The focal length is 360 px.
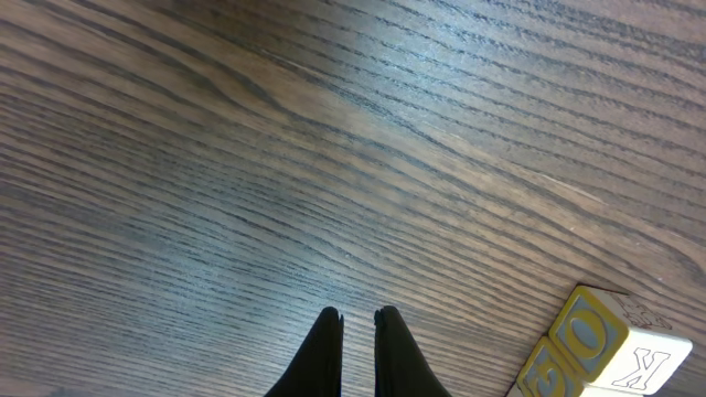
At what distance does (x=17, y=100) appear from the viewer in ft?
0.359

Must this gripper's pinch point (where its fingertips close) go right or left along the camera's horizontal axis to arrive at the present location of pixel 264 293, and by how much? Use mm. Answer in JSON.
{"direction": "left", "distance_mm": 36}

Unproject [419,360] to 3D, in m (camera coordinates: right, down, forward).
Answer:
(0.012, 0.030, 0.066)

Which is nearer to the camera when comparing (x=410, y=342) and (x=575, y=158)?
(x=410, y=342)

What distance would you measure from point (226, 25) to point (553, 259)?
15.1 cm

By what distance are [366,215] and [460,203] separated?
0.119 feet

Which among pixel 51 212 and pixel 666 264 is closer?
pixel 51 212

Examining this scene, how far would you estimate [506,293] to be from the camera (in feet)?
0.510

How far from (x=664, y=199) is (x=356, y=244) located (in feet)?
0.415

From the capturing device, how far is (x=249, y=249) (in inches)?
5.36

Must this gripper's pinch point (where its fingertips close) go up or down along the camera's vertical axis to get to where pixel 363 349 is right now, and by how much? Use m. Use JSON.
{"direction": "down", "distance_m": 0.033}

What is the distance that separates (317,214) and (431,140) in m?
0.049

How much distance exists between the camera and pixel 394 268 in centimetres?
14.5

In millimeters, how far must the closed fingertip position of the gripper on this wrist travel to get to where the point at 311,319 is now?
61

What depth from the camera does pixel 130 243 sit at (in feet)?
0.429

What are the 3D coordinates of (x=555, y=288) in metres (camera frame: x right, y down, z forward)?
(0.088, 0.039, 0.156)

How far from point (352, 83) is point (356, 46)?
0.011 meters

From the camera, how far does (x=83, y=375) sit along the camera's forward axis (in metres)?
0.152

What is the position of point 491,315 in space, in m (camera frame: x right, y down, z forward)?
(0.061, 0.052, 0.159)

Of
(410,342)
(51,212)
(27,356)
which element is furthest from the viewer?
(27,356)

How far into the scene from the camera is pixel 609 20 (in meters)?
0.116

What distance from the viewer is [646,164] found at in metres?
0.137

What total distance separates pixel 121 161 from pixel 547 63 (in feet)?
0.482

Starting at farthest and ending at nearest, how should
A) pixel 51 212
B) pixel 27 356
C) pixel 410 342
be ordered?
pixel 27 356 → pixel 51 212 → pixel 410 342

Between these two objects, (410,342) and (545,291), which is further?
(545,291)

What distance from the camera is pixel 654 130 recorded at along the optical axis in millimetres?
132

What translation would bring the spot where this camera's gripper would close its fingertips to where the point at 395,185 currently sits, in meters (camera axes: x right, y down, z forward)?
(0.016, -0.039, 0.036)
